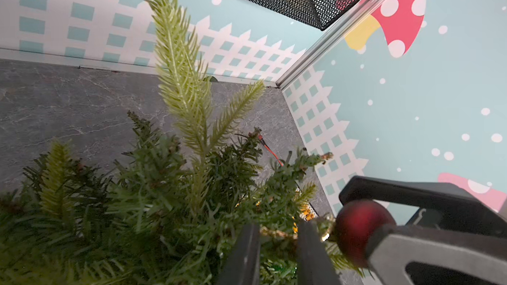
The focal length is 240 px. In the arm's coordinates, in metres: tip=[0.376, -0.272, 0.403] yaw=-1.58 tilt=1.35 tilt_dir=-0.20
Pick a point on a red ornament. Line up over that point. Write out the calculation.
Red ornament: pixel (358, 231)
Going straight down, the gripper lands at: (274, 260)
Offset right in the image ≈ 0.027 m
Offset up in the image ≈ 0.010 m
Image right, in the arm's axes = (cos(yaw), sin(yaw)) = (cos(-1.58), sin(-1.58)) = (-0.009, -1.000)
Image up, in the arm's axes = (-sin(yaw), cos(yaw)) = (1.000, -0.009)
Move = offset right × image right + offset up × image up = 0.027 × (-0.009, -1.000) + 0.010 × (1.000, -0.009) = (0.010, -0.027) m
New position = tip + move = (0.376, -0.272) + (0.010, -0.027) = (0.386, -0.299) m
Distance to move = √(0.010² + (-0.027)²) = 0.029 m
Lined up already (within 0.02 m)? 0.029 ≥ 0.02, so no
